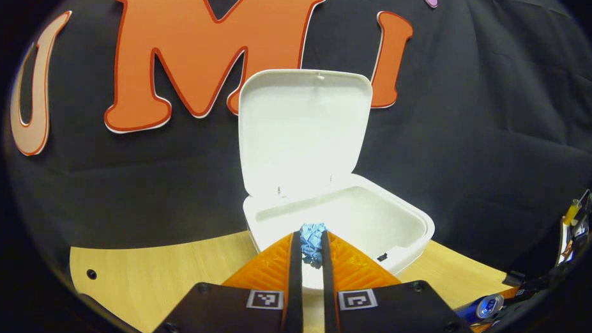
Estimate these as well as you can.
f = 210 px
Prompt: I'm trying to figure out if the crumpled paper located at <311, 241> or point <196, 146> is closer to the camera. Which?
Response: the crumpled paper located at <311, 241>

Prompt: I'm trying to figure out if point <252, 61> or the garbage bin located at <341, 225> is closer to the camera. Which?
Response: point <252, 61>

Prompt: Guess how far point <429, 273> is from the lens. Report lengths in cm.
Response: 34.7 centimetres

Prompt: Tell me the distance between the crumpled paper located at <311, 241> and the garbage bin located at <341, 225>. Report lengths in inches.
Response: 9.8 inches

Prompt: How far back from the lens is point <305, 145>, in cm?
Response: 29.0 centimetres

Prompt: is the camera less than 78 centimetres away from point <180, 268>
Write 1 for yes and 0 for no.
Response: 1

